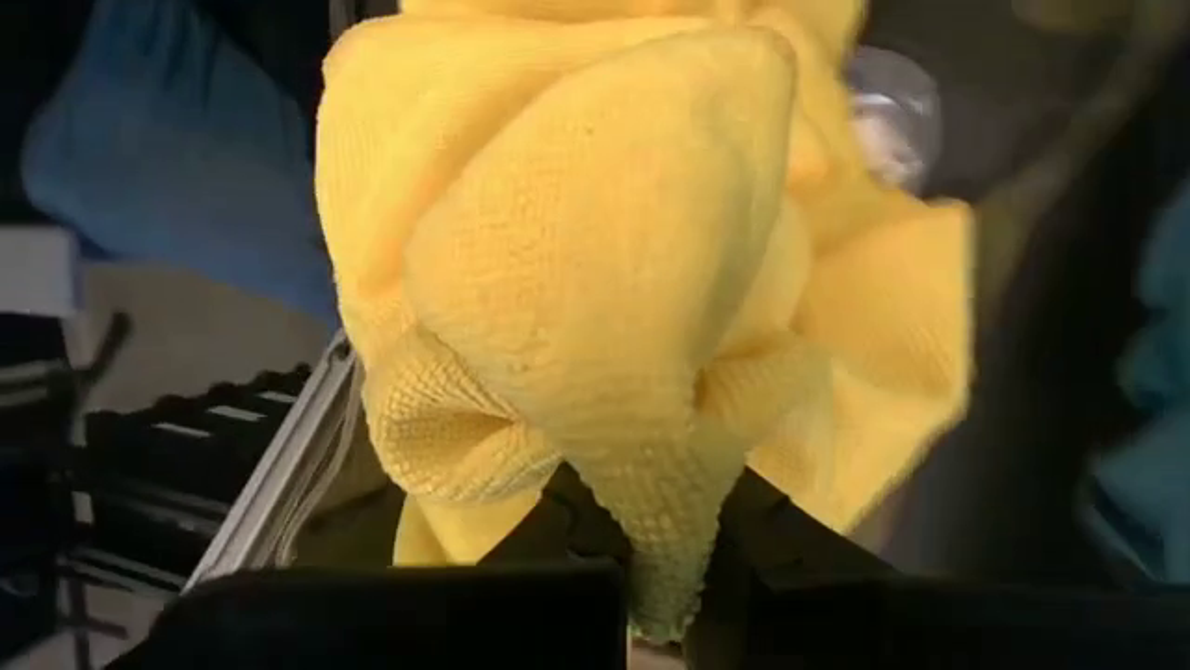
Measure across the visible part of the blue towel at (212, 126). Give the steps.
Actual size ≈ 23.4 cm
Endpoints: (170, 264), (236, 49)
Size in pixels = √((236 − 170)² + (264 − 49)²) = 225 px
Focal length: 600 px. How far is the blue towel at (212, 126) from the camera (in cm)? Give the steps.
Distance = focal length × actual size / size in pixels = 600 × 23.4 / 225 = 62.4 cm
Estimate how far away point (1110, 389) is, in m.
0.21
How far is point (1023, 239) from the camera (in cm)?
21.1
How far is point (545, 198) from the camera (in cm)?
8.7
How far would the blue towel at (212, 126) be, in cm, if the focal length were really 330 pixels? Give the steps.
Distance = focal length × actual size / size in pixels = 330 × 23.4 / 225 = 34.3 cm
